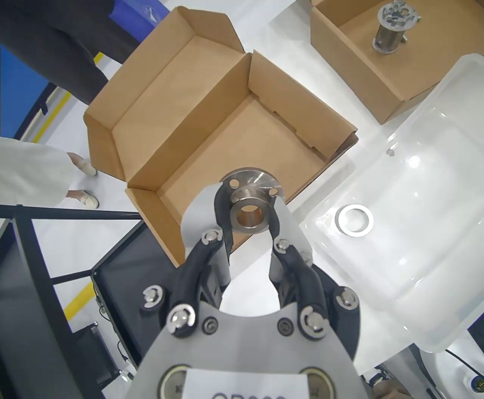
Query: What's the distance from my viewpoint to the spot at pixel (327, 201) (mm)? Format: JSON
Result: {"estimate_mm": 294}
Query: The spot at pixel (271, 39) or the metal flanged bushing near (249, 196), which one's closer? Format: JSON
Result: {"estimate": "metal flanged bushing near (249, 196)"}
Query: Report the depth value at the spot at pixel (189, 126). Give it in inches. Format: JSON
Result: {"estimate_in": 12.7}
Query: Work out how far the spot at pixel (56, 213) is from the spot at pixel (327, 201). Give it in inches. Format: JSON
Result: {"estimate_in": 21.6}
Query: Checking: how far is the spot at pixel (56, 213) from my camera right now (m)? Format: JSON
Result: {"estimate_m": 0.370}
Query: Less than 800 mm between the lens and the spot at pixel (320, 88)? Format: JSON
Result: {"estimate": true}
